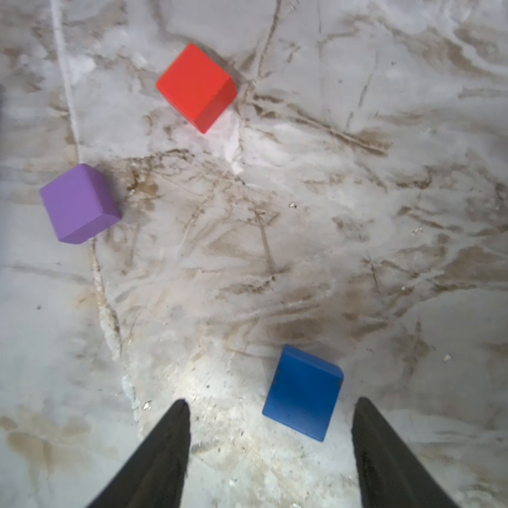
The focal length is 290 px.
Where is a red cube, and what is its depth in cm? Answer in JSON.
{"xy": [197, 87], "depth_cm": 14.8}
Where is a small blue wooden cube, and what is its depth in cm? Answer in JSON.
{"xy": [302, 397], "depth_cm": 13.0}
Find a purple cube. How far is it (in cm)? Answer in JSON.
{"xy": [81, 208], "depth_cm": 14.9}
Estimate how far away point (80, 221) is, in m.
0.149
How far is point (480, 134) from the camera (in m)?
0.145
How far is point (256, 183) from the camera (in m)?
0.156
